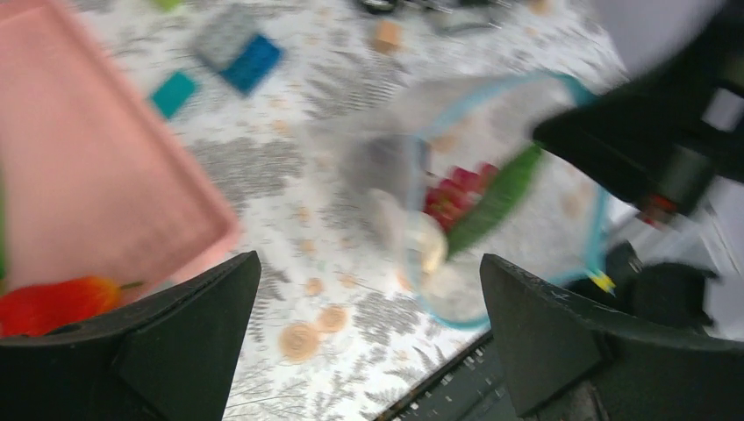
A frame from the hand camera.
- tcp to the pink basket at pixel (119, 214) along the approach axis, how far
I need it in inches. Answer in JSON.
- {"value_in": 5.5}
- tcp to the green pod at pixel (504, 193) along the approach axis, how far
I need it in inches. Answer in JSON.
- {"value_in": 3.7}
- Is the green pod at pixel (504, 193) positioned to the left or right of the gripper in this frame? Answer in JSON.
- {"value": "right"}
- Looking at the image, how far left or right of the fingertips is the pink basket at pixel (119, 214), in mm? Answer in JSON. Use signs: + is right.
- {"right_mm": -232}
